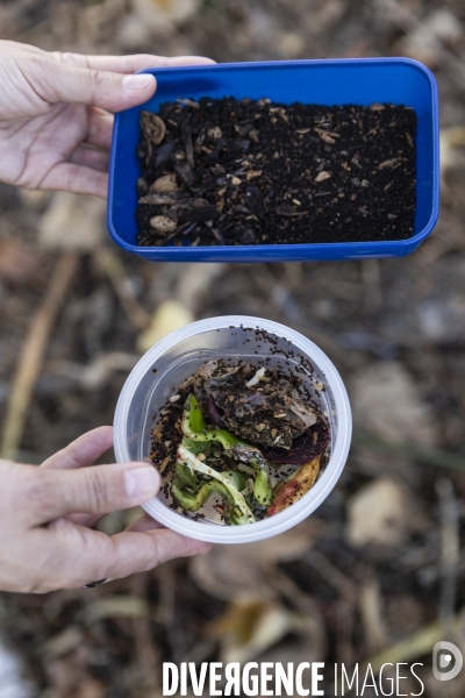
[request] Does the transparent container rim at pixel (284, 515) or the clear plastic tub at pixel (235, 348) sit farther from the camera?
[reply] The clear plastic tub.
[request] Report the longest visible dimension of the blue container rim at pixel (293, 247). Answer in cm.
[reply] Approximately 17 cm.
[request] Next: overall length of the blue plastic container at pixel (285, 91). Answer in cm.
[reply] Approximately 18 cm.
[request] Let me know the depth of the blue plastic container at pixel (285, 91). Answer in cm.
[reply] Approximately 52 cm.
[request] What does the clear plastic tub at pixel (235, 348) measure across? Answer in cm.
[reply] Approximately 11 cm.
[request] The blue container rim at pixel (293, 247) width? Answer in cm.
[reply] Approximately 10 cm.
